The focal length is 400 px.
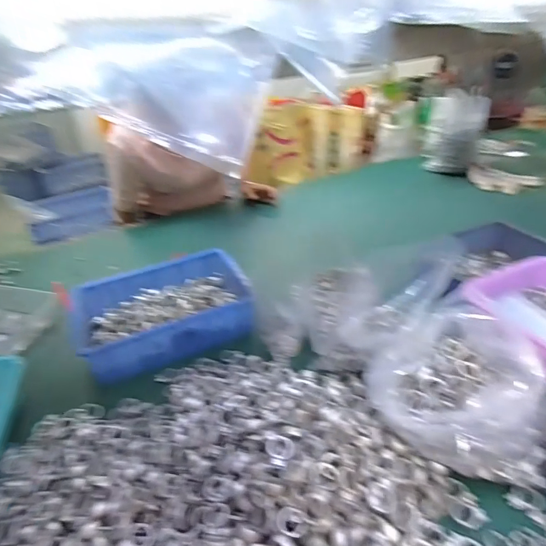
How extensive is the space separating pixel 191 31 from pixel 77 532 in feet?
1.66

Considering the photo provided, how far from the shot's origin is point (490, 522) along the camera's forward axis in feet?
1.43

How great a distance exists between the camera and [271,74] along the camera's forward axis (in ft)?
1.15

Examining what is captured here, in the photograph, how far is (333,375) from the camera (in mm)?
645

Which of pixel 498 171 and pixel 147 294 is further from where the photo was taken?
pixel 498 171

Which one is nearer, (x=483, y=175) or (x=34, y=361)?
(x=34, y=361)

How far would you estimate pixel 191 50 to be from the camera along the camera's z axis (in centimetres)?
32.5

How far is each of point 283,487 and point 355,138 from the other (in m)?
2.60

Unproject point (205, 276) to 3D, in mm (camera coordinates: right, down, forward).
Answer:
(-139, 7, 837)

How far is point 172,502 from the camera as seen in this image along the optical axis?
460 millimetres

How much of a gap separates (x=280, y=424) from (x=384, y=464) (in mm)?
123

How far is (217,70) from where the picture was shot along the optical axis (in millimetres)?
330

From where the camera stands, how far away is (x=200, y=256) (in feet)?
2.71

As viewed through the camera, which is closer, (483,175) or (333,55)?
(333,55)

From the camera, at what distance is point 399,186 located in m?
1.31

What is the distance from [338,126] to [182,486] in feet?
8.32

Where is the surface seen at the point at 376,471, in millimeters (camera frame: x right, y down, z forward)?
(110, 209, 427)

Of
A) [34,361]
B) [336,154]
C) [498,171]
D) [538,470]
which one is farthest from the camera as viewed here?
[336,154]

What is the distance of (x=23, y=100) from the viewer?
0.29 m

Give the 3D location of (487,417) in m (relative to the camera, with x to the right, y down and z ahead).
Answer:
(0.222, 0.150, 0.419)

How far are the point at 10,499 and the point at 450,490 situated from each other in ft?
1.73

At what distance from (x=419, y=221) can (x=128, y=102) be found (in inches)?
38.98

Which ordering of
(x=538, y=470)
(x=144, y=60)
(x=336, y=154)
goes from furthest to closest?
1. (x=336, y=154)
2. (x=538, y=470)
3. (x=144, y=60)
